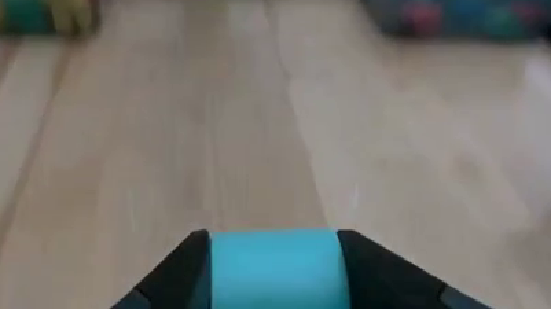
**Which one is farther, camera-wise: the small light-blue block located at (280, 302) or pixel (359, 118)?**
Pixel (359, 118) sits farther back.

**From the camera, how far is pixel (404, 297)?**
7.3 cm.

**depth of pixel (264, 186)**
That's 29.3 cm.

**Farther one, pixel (2, 151) or pixel (434, 35)?**
Pixel (434, 35) is further away.

